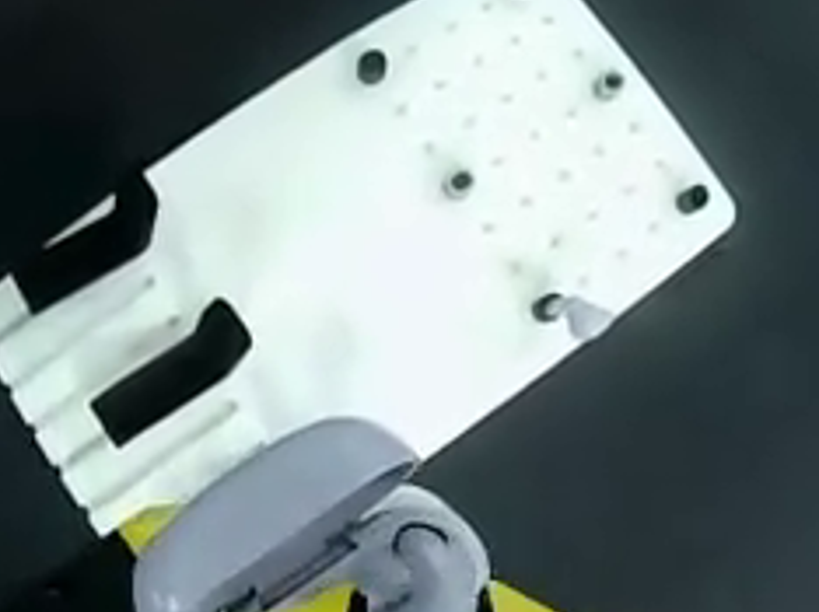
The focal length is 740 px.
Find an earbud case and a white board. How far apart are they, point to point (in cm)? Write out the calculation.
Earbud case: pixel (292, 519), depth ≈ 9.4 cm
White board: pixel (393, 211), depth ≈ 28.9 cm
Gap across the image ≈ 7.1 cm
Depth gap = 28.9 − 9.4 = 19.5 cm
Total distance = √(gap across the image² + depth gap²) = √(7.1² + 19.5²) = 20.8 cm
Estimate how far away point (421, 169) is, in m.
0.29
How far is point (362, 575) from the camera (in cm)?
11.6
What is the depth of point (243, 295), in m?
0.28
